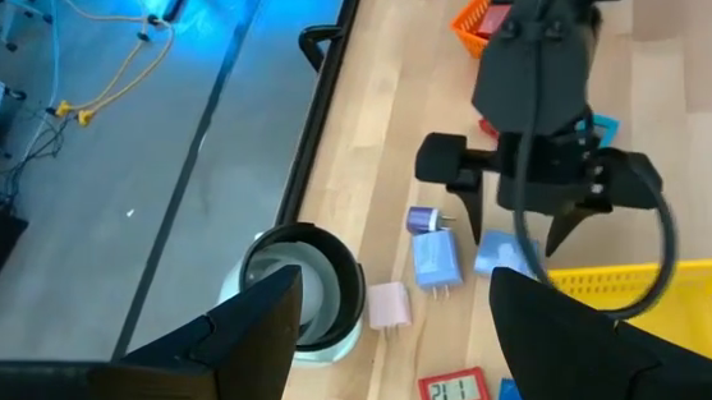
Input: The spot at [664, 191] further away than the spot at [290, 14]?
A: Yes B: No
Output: B
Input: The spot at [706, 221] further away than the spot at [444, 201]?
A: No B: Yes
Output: A
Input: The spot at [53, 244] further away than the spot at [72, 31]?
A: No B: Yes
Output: A
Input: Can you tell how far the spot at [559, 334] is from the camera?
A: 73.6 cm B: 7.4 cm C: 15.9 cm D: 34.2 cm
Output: B
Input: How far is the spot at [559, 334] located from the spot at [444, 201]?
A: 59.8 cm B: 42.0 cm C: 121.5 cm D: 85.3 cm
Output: B
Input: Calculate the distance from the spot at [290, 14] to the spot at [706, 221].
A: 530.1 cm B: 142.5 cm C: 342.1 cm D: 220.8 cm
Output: D
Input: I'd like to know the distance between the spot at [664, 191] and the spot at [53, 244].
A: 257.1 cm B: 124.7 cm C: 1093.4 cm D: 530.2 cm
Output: A
